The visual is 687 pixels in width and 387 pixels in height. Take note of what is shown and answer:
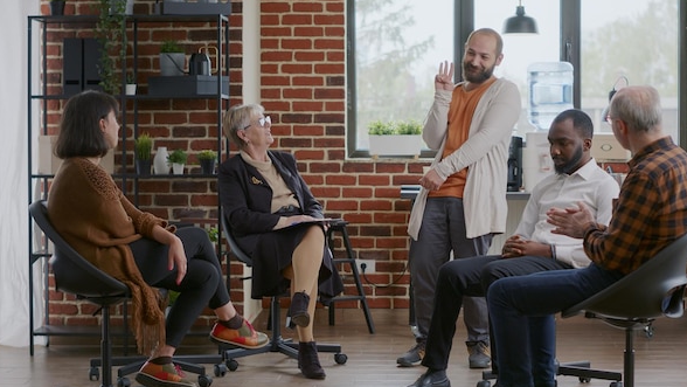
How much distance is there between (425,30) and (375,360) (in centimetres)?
231

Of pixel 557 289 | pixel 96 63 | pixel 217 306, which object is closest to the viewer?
pixel 557 289

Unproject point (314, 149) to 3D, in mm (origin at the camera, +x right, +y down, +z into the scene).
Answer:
(-171, -265, 6224)

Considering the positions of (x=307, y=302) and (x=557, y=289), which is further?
(x=307, y=302)

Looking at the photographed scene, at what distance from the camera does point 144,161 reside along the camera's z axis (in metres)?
5.29

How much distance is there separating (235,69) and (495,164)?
5.41 ft

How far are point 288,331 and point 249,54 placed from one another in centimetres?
155

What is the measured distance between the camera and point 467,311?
472 centimetres

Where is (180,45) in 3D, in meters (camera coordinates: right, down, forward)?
(-0.86, -0.79, 5.53)

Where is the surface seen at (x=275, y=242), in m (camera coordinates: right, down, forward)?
(-0.31, 0.22, 4.68)

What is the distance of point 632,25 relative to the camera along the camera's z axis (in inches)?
248

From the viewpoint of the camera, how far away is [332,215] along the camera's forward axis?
20.4 ft

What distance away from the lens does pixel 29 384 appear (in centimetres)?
444

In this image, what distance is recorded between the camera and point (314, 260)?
4672mm

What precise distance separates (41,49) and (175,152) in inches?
37.7

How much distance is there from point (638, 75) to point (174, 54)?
2841 mm

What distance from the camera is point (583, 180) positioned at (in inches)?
155

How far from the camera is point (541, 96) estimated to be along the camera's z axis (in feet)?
20.6

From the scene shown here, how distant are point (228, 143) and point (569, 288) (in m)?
2.51

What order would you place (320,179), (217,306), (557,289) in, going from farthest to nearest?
(320,179) → (217,306) → (557,289)

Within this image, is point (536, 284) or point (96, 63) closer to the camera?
point (536, 284)

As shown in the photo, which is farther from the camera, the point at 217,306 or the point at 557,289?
the point at 217,306

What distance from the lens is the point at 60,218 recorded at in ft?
12.2
